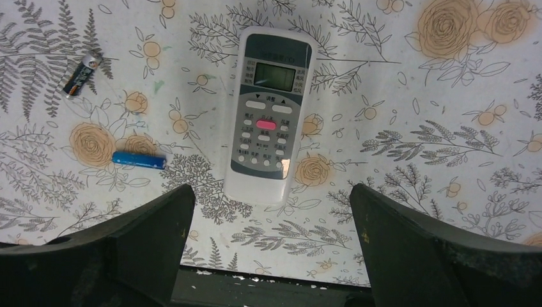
Does the width of the remote control exceed 0.03 metres? yes
From where this photo was taken, how far away is the slim dark battery seen at (91,61)? Use m. 0.204 metres
Depth reading at the blue battery seen at (123,158)? Use m. 0.226 metres
Whats the length of the remote control
Use m. 0.132 metres
